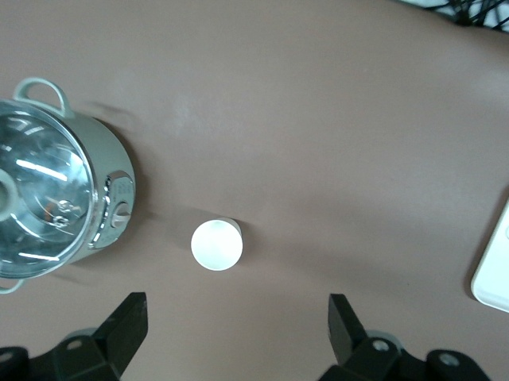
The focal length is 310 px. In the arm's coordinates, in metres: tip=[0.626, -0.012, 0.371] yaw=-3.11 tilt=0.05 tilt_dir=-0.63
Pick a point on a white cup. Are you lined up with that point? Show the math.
White cup: at (216, 241)
Where the gripper would land: (259, 217)
Error right in the image: about -0.063 m
Error up in the image: about -0.026 m
Image right, in the arm's axes = (cos(yaw), sin(yaw)) = (cos(-3.11), sin(-3.11)) = (-1.000, -0.032)
Image up, in the arm's axes = (-sin(yaw), cos(yaw)) = (0.032, -1.000)
Move = error right * image right + error up * image up = -0.063 * (-1.000, -0.032) + (-0.026) * (0.032, -1.000) = (0.062, 0.028) m
Goal = tip + move = (0.626, -0.012) + (0.062, 0.028) = (0.688, 0.016) m
Length of the move = sqrt(0.062^2 + 0.028^2) = 0.068 m
Lined up (within 0.02 m)? 0.068 >= 0.02, so no
